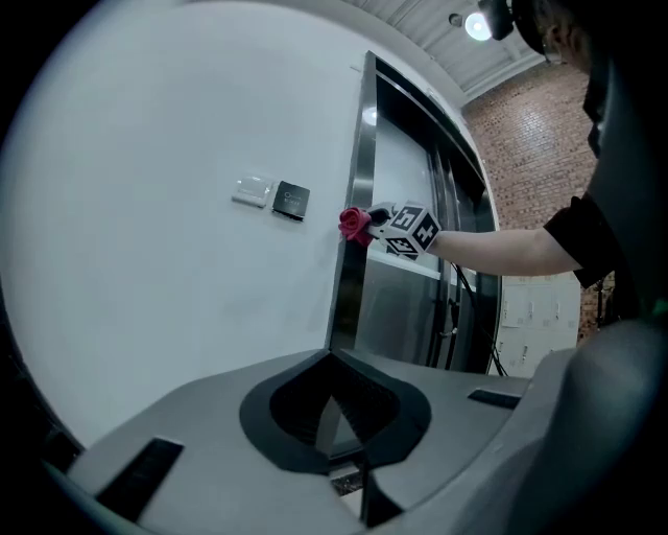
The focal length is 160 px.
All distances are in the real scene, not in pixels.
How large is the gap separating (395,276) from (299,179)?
2.103ft

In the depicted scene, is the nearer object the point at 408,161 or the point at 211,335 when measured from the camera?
the point at 211,335

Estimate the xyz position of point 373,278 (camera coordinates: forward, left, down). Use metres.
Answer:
(0.722, -0.185, 0.067)

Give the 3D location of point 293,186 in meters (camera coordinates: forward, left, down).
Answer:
(0.387, 0.104, -0.205)

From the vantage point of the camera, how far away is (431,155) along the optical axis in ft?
3.740

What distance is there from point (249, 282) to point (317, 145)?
0.460 m

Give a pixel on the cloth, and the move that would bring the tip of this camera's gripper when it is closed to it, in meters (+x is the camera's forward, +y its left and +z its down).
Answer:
(354, 223), offset (0.256, -0.042, -0.151)

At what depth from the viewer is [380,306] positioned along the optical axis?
0.728 metres

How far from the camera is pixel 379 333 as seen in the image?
71.5 cm

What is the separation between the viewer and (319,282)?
40.7cm

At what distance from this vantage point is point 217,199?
31.3cm

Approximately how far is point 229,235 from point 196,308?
0.180 metres

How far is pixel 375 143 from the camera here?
50.2 centimetres

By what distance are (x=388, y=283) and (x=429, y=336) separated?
55.2 centimetres

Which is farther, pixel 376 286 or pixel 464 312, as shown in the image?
pixel 464 312

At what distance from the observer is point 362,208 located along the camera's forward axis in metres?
0.440

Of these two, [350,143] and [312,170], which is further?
[350,143]

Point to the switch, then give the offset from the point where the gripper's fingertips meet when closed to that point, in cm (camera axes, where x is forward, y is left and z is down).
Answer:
(252, 190), offset (23.3, 20.7, -23.4)

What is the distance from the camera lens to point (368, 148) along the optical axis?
0.485 metres
